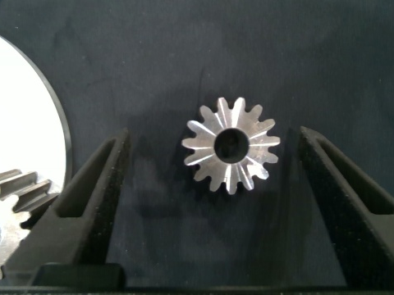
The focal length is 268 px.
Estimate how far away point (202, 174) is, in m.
0.114
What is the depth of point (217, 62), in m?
0.133
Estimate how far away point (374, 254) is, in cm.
7.1
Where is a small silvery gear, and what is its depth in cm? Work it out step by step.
Location: (232, 145)
Opposite edges: (184, 145), (273, 145)
Apparent span = 273 - 184 = 89 px
Real span ≈ 3.8 cm
Distance from the camera = focal length · real span / apparent span = 268 · 3.8 / 89 = 11.4 cm
